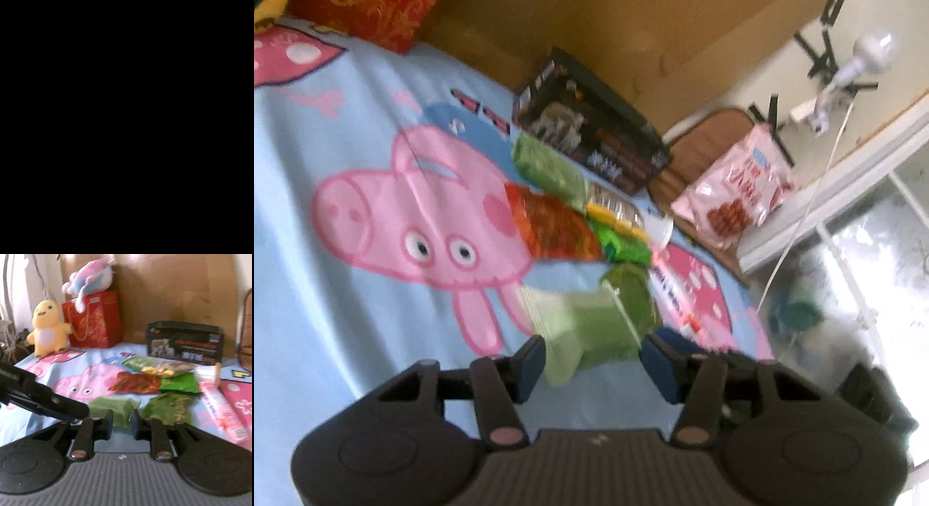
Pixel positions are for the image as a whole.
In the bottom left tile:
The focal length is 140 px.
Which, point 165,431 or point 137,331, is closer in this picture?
point 165,431

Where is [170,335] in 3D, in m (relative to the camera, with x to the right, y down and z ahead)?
(0.105, -0.105, 0.316)

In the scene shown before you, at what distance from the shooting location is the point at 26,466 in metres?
0.04

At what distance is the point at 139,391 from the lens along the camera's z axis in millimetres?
233

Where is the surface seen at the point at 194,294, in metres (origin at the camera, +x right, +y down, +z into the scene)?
(0.204, -0.248, 0.334)

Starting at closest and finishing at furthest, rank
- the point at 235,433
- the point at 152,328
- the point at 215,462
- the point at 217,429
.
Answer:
the point at 215,462 → the point at 235,433 → the point at 217,429 → the point at 152,328

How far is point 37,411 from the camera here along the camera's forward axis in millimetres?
168

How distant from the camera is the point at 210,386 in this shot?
191mm

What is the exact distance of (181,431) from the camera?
3.01 inches

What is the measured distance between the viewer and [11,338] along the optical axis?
0.60 m

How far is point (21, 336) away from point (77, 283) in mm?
490

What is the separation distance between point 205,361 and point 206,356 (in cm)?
1.5

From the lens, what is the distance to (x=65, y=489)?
35mm

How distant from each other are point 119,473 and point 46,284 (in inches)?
35.85

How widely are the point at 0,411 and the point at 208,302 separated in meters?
0.60

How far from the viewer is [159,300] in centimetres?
40.5

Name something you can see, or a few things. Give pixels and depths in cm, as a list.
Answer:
- long pink box (224,411): 14.5 cm
- blue cartoon-pig bedsheet (28,428): 17.2 cm
- bright green bag (179,384): 21.1 cm
- red paper gift bag (92,320): 44.4 cm
- pastel plush toy (88,275): 34.6 cm
- yellow plush chick (47,329): 43.8 cm

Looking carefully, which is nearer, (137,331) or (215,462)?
(215,462)
